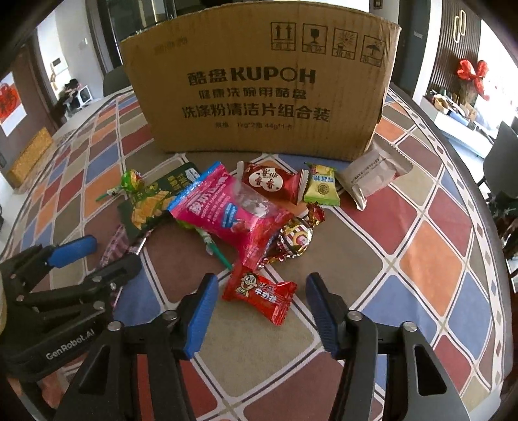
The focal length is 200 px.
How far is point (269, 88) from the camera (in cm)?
13.0
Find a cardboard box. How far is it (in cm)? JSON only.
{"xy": [259, 84], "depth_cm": 12.9}
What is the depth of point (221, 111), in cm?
15.6
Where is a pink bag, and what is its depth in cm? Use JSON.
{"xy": [227, 210], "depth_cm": 12.2}
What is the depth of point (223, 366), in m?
0.10
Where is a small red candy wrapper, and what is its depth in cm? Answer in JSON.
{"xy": [261, 298], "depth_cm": 11.1}
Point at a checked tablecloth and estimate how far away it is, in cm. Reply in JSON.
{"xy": [431, 259], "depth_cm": 12.5}
